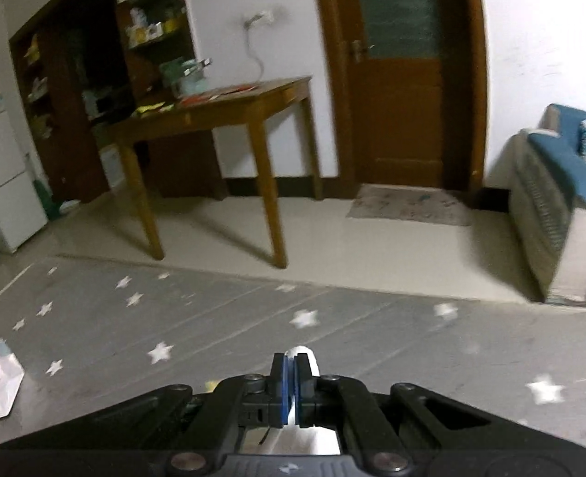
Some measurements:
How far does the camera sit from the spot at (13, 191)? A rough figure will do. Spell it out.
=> two hundred thirty-five centimetres
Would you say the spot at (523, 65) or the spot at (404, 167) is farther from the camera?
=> the spot at (404, 167)
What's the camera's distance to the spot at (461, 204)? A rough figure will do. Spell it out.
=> one hundred eighty-six centimetres
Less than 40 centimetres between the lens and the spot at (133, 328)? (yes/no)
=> yes
